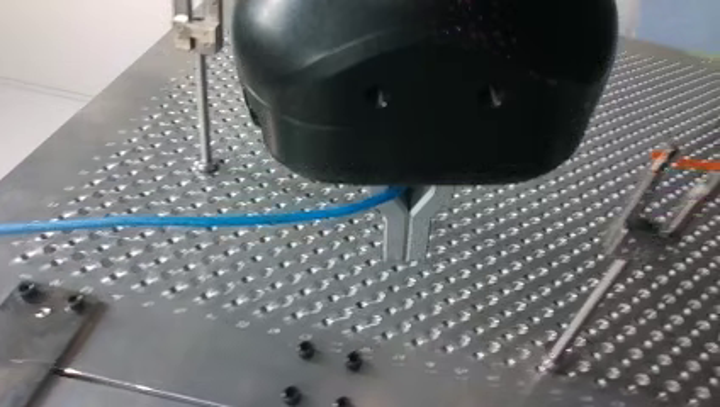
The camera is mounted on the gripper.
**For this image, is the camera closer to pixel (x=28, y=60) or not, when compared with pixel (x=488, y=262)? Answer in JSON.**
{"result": false}

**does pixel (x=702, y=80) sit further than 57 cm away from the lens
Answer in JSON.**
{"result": true}

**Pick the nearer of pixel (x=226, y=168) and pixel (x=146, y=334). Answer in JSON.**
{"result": "pixel (x=146, y=334)"}

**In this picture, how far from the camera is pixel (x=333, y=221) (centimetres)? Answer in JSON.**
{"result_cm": 40.8}

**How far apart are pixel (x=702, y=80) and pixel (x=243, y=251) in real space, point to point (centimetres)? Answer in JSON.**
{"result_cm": 70.2}

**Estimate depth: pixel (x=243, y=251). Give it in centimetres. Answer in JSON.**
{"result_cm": 37.1}

